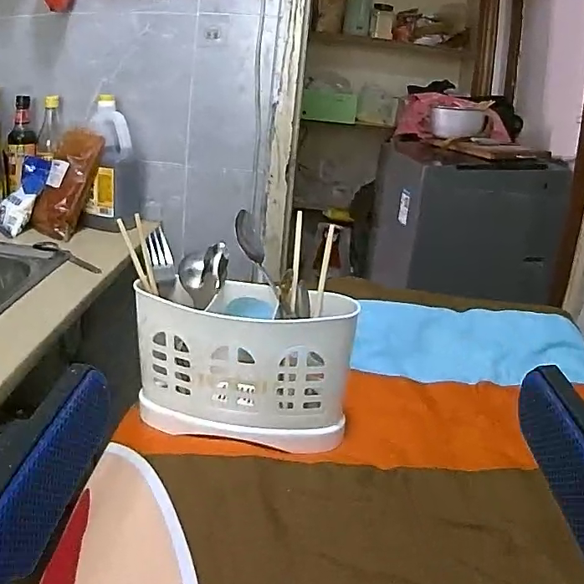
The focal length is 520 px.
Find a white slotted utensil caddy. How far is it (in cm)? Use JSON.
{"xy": [262, 381], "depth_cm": 39.5}
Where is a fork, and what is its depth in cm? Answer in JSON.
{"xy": [160, 253], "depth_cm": 45.3}
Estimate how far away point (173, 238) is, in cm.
102.5
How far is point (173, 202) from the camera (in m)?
1.006
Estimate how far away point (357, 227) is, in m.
2.060
